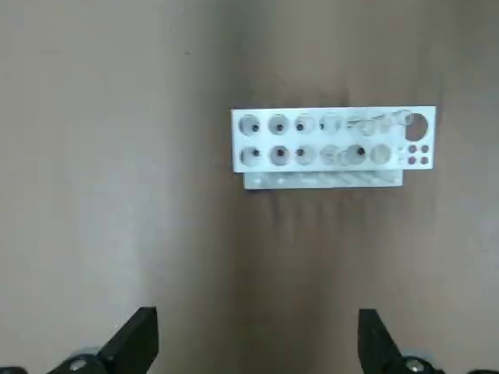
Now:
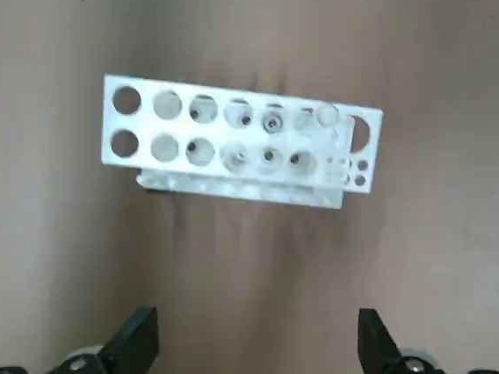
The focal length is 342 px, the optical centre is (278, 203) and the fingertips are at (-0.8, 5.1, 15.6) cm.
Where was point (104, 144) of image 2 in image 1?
[236, 158]
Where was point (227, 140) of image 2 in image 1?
[325, 144]
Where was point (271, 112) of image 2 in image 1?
[355, 119]
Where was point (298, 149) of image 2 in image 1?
[376, 144]
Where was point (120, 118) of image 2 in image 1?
[245, 138]
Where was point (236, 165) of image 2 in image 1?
[332, 161]
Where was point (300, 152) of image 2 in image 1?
[377, 145]
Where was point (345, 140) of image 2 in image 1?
[410, 132]
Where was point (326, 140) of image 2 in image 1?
[396, 134]
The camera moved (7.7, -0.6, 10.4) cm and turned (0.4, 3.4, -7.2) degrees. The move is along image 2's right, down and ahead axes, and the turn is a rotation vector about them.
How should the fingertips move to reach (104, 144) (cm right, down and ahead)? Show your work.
Same point in image 1: (236, 158)
Lens distortion: small
With the camera's turn undone = (236, 158) rotated by (-0.4, -3.4, 7.2) degrees = (221, 154)
Parallax in x = 221 − 104 = 117 px
Pixels from centre = 221 − 278 = -57 px
Depth = (focal length × move right − pixels from centre × move ahead) / parallax = (342 × 7.7 − (-57) × 10.4) / 117 = (2633.4 − (-592.8)) / 117 = 3226.2 / 117 = 27.6 cm
Right of the camera = (x − centre x) × depth / focal length = (104 − 278) × 27.6 / 342 = -14.0 cm
Down from the camera = (y − centre y) × depth / focal length = (144 − 203) × 27.6 / 342 = -4.8 cm
Offset = (right, down, depth) − fingertips = (-14.0, -4.8, 27.6) − (-0.8, 5.1, 15.6) = (-13.2, -9.9, 12.0) cm
Would closing now pinch that exact spot? no
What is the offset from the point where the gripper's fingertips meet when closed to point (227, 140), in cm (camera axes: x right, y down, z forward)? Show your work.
Same point in image 1: (325, 144)
Lens distortion: small
With the camera's turn undone = (325, 144) rotated by (-0.4, -3.4, 7.2) degrees = (311, 152)
Parallax in x = 311 − 227 = 84 px
Pixels from centre = 311 − 278 = 33 px
Depth = (focal length × move right − pixels from centre × move ahead) / parallax = (342 × 7.7 − 33 × 10.4) / 84 = (2633.4 − 343.2) / 84 = 2290.2 / 84 = 27.3 cm
Right of the camera = (x − centre x) × depth / focal length = (227 − 278) × 27.3 / 342 = -4.1 cm
Down from the camera = (y − centre y) × depth / focal length = (140 − 203) × 27.3 / 342 = -5.0 cm
Offset = (right, down, depth) − fingertips = (-4.1, -5.0, 27.3) − (-0.8, 5.1, 15.6) = (-3.3, -10.1, 11.7) cm
Would closing now pinch that exact spot? no
